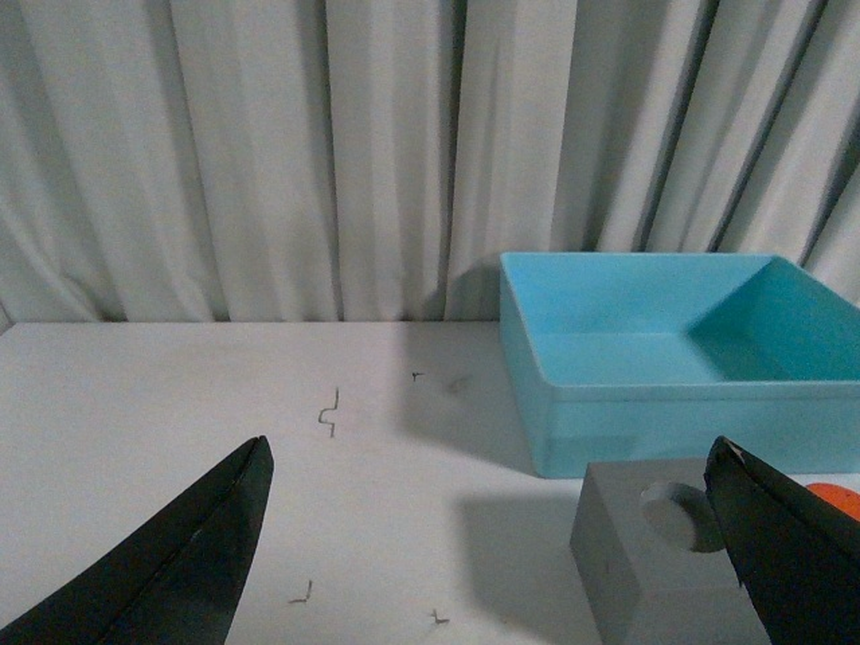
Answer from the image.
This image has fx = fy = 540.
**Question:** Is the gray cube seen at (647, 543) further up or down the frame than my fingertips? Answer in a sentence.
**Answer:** In the frame, the gray cube seen at (647, 543) appears further down.

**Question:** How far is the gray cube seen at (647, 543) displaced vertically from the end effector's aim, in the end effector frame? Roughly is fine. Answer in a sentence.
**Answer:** To line the gripper up with the gray cube seen at (647, 543) in its own frame, it must move 174 millimeters down.

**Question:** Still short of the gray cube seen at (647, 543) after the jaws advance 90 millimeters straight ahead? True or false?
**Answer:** true

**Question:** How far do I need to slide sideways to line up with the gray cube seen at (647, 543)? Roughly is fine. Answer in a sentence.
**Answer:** Laterally, the gray cube seen at (647, 543) lies away from the gripper tips by 108 millimeters right.

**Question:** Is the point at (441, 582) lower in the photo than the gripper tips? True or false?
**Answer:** True.

